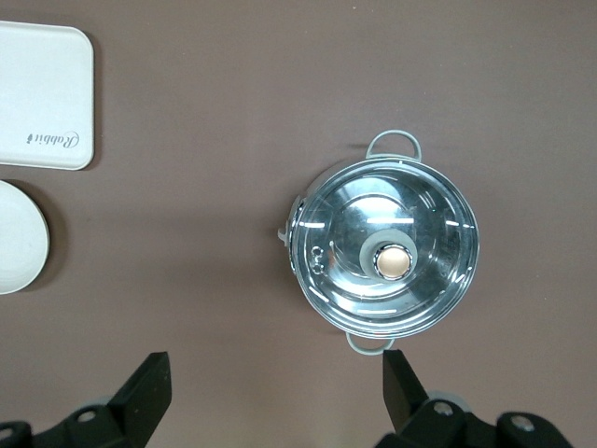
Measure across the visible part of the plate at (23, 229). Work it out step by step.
True size ~ 16.3 cm
Edge pixels: (24, 194), (24, 287)
Apparent size = 287 - 194 = 93 px
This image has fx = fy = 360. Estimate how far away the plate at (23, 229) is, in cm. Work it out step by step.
Distance from the camera = focal length * true size / apparent size = 360 * 16.3 / 93 = 63.1 cm
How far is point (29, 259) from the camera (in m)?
0.619
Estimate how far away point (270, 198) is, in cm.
59.5
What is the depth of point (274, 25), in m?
0.555
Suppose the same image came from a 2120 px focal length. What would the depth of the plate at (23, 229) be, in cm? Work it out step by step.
Distance from the camera = focal length * true size / apparent size = 2120 * 16.3 / 93 = 371.6 cm
